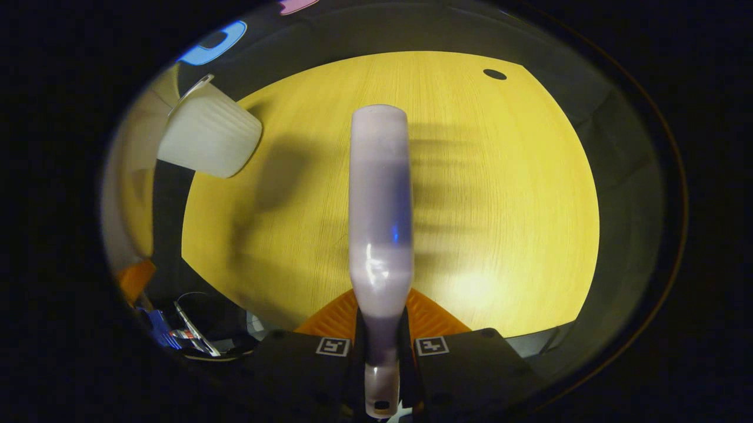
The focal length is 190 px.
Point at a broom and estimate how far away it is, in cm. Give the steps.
Position in the image: (379, 200)
Edge pixels: (349, 263), (413, 261)
Size in the image = √((413 − 349)² + (263 − 261)²) = 64 px
Actual size ≈ 3.4 cm
Distance from the camera = focal length × actual size / size in the image = 190 × 3.4 / 64 = 10.1 cm
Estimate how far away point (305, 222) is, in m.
0.24
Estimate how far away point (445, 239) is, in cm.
20.0
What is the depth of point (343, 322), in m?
0.09
